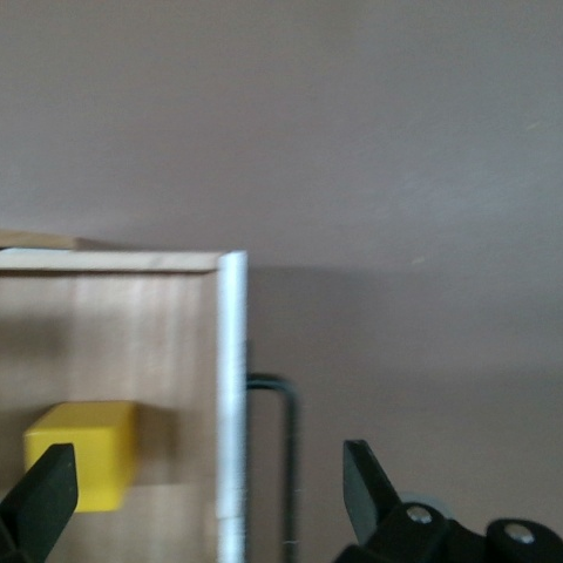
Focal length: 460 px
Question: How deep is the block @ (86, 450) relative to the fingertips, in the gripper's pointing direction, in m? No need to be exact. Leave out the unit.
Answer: 0.08

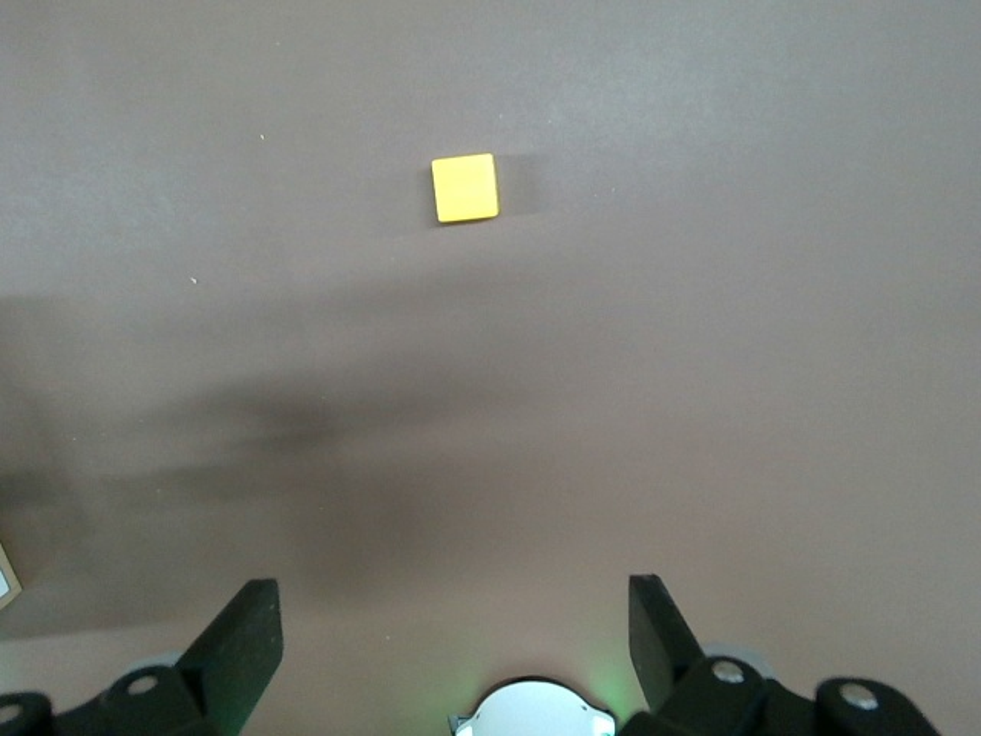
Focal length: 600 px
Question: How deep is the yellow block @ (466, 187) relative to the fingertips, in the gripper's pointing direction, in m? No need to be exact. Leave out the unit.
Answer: 0.35

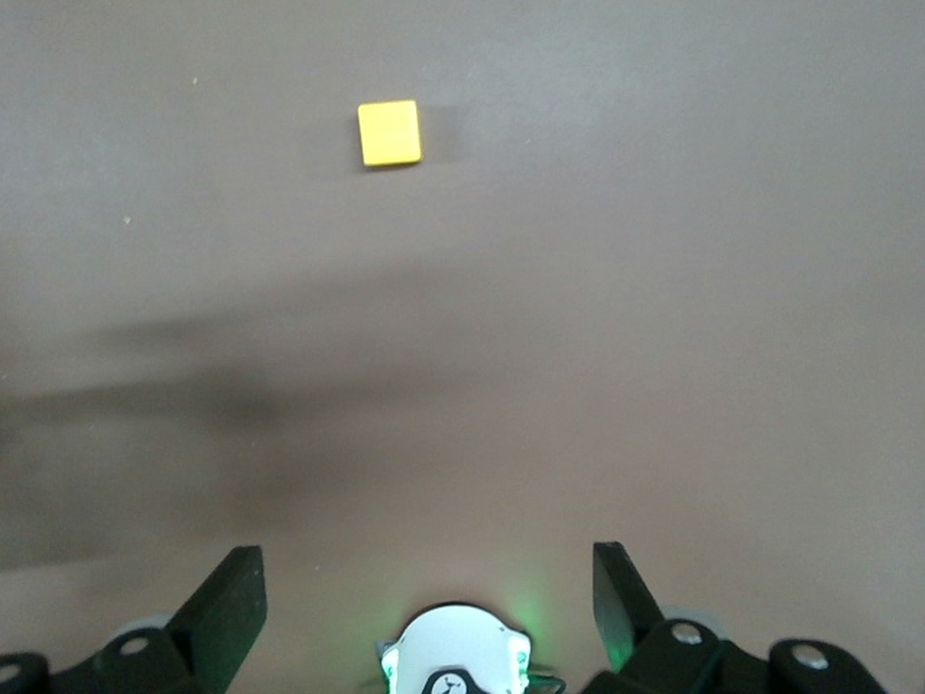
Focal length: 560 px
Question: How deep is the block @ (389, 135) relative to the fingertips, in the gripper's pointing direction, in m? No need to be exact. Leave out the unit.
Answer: 0.36

